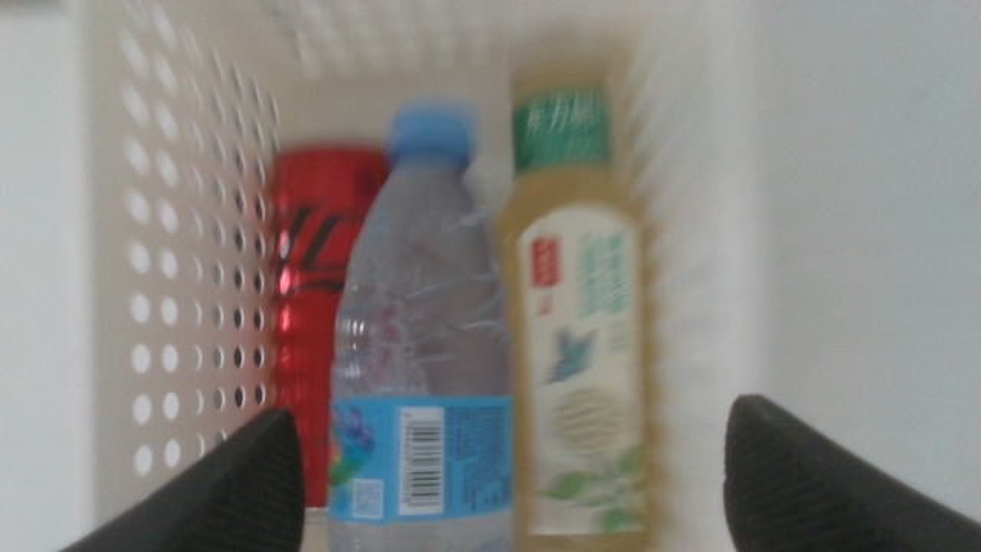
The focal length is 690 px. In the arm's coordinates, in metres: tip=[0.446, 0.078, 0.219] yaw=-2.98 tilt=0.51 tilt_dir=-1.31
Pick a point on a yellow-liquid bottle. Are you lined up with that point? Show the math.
Yellow-liquid bottle: pixel (580, 353)
Where the gripper would land: (531, 404)
Gap right in the image ≈ 0.018 m
Gap up in the image ≈ 0.016 m
Image right, in the arm's axes = (cos(yaw), sin(yaw)) = (cos(-2.98), sin(-2.98)) = (-0.987, -0.161)
Image up, in the arm's axes = (-sin(yaw), cos(yaw)) = (0.161, -0.987)
Move = gap right * image right + gap up * image up = 0.018 * (-0.987, -0.161) + 0.016 * (0.161, -0.987) = (-0.015, -0.019) m
Goal = tip + move = (0.446, 0.078) + (-0.015, -0.019) = (0.431, 0.059) m
Length of the move = sqrt((-0.015)^2 + (-0.019)^2) = 0.024 m
Lined up (within 0.02 m)? 0.024 >= 0.02, so no
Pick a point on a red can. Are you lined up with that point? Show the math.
Red can: pixel (314, 338)
Where the gripper would land: (531, 404)
Gap right in the image ≈ -0.090 m
Gap up in the image ≈ 0.029 m
Image right, in the arm's axes = (cos(yaw), sin(yaw)) = (cos(-2.98), sin(-2.98)) = (-0.987, -0.161)
Image up, in the arm's axes = (-sin(yaw), cos(yaw)) = (0.161, -0.987)
Move = gap right * image right + gap up * image up = -0.090 * (-0.987, -0.161) + 0.029 * (0.161, -0.987) = (0.093, -0.014) m
Goal = tip + move = (0.446, 0.078) + (0.093, -0.014) = (0.539, 0.064) m
Length of the move = sqrt(0.093^2 + (-0.014)^2) = 0.094 m
Lined up (within 0.02 m)? 0.094 >= 0.02, so no
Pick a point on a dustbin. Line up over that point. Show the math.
Dustbin: pixel (183, 276)
Where the gripper would land: (531, 404)
Gap right in the image ≈ -0.123 m
Gap up in the image ≈ 0.051 m
Image right, in the arm's axes = (cos(yaw), sin(yaw)) = (cos(-2.98), sin(-2.98)) = (-0.987, -0.161)
Image up, in the arm's axes = (-sin(yaw), cos(yaw)) = (0.161, -0.987)
Move = gap right * image right + gap up * image up = -0.123 * (-0.987, -0.161) + 0.051 * (0.161, -0.987) = (0.130, -0.031) m
Goal = tip + move = (0.446, 0.078) + (0.130, -0.031) = (0.576, 0.047) m
Length of the move = sqrt(0.130^2 + (-0.031)^2) = 0.134 m
Lined up already (within 0.02 m)? 0.134 >= 0.02, so no
